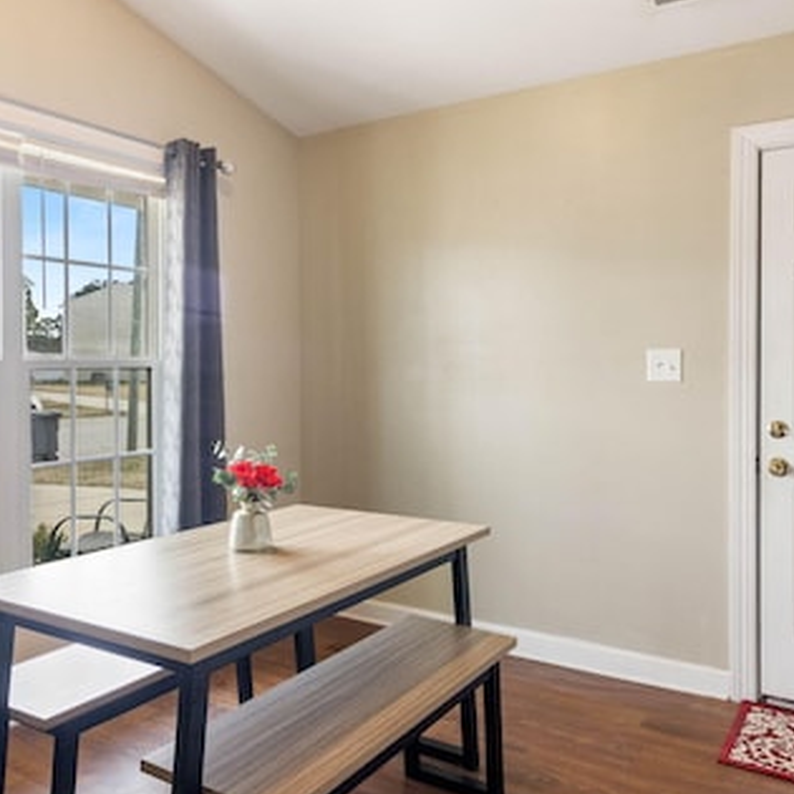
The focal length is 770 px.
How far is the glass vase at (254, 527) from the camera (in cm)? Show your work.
Endpoints: (252, 502), (251, 552)
Physical size ~ 13.7 cm
Apparent size = sqrt((252 - 251)**2 + (552 - 502)**2) = 50 px
Distance = focal length * physical size / apparent size = 770 * 13.7 / 50 = 211.0 cm
